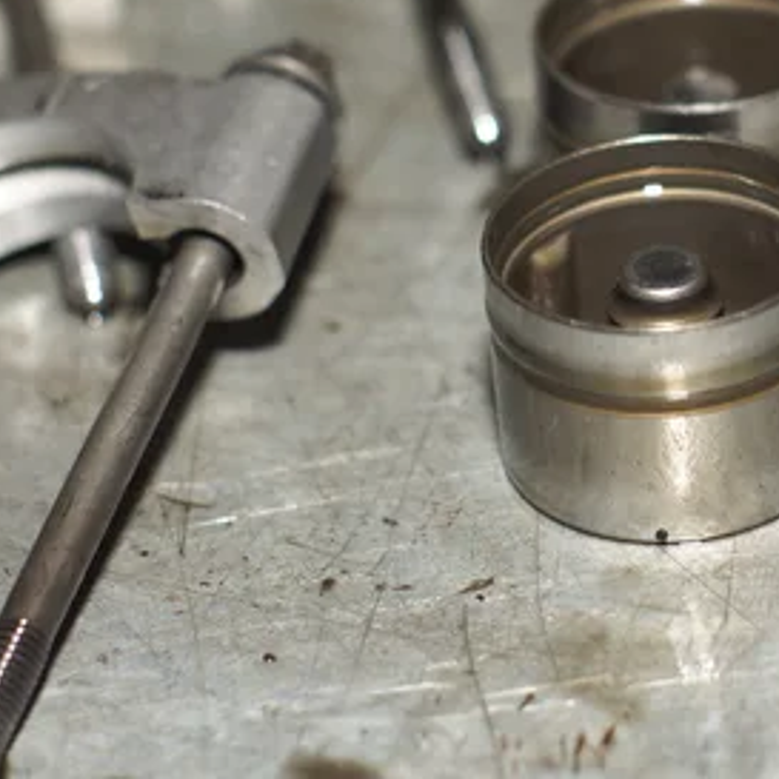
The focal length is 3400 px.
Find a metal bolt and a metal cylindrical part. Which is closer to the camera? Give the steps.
Metal bolt: at (41, 61), depth ≈ 37.7 cm
Metal cylindrical part: at (677, 343), depth ≈ 30.8 cm
Comparison: 30.8 < 37.7
Closer: metal cylindrical part
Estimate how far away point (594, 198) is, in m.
0.340
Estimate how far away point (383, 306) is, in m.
0.353
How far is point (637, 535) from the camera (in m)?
0.320
